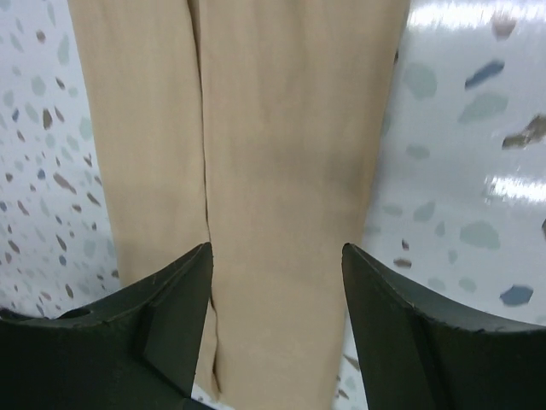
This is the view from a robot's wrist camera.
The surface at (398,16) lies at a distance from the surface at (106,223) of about 29.0 cm.
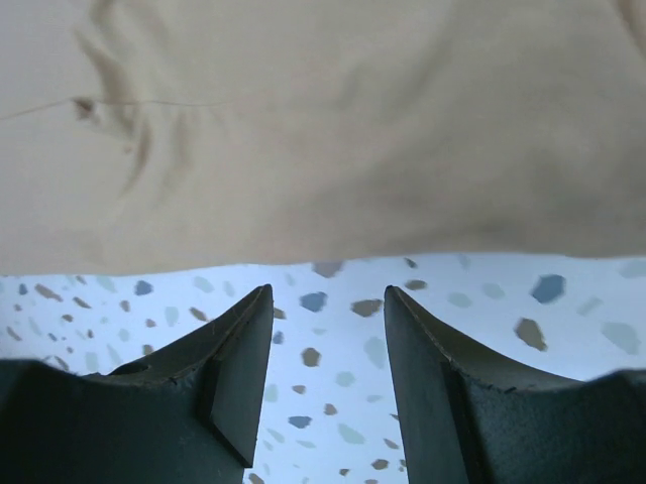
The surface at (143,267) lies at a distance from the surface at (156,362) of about 21.6 cm.
